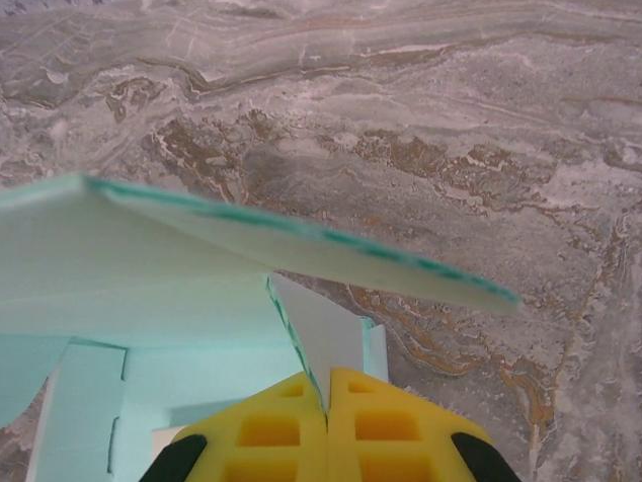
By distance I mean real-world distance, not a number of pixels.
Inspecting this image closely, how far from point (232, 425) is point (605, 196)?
237 millimetres

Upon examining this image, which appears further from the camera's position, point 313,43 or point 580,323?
point 313,43

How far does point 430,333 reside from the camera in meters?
0.206

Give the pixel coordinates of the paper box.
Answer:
(150, 292)

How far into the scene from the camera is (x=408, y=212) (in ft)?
0.780

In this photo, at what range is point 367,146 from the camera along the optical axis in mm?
264

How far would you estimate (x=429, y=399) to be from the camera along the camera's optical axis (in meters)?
0.192

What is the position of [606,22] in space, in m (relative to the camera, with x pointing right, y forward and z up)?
(0.197, 0.270, 0.151)

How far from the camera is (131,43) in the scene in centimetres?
36.6

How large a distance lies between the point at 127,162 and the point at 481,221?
10.09 inches

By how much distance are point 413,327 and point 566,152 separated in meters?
0.142

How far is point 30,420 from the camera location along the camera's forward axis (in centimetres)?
22.6

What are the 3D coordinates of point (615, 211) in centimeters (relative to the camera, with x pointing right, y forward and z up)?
(16.1, 21.4, 1.6)

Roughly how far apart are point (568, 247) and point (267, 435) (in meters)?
0.201

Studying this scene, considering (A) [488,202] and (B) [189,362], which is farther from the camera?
(A) [488,202]

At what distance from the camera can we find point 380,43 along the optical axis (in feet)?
0.997

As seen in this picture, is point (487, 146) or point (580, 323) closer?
point (580, 323)

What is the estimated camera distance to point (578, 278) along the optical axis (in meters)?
0.203
